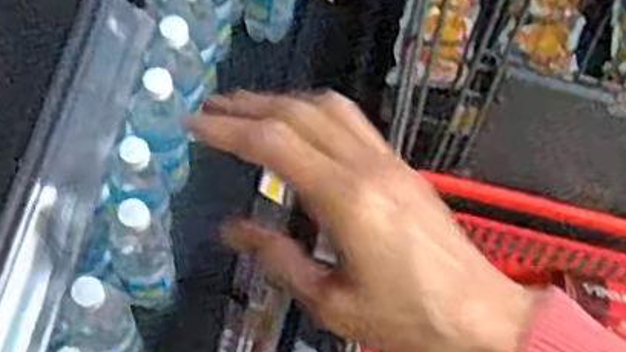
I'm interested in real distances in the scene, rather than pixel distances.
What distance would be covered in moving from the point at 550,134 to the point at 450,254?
1.884 ft

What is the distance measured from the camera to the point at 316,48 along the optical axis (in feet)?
3.976

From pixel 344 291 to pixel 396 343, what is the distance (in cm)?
3.0

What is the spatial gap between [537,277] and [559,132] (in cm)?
15.0

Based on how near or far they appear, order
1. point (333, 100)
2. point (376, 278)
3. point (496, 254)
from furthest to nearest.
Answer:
1. point (496, 254)
2. point (333, 100)
3. point (376, 278)

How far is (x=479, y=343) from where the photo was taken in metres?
0.365

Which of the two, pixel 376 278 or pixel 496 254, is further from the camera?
pixel 496 254

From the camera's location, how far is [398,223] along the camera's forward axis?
36.9cm

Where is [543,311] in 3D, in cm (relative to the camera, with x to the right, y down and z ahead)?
(9.7, 5.7, 39.0)

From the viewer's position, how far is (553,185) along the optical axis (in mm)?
946

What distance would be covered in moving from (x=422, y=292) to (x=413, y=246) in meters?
0.019

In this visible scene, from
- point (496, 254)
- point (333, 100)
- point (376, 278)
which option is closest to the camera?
point (376, 278)

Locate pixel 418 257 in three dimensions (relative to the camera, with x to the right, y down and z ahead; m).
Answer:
(0.042, 0.033, 0.369)

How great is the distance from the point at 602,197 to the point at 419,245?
615 mm

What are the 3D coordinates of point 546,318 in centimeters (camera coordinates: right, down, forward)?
(9.7, 6.0, 38.7)

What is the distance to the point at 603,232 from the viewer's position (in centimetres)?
86.3

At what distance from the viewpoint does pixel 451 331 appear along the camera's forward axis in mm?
365

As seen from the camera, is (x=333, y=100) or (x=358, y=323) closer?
(x=358, y=323)

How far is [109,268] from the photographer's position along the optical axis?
0.888 meters

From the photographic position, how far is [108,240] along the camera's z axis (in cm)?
87.6

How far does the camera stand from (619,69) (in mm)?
1182

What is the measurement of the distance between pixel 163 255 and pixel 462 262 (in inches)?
22.87
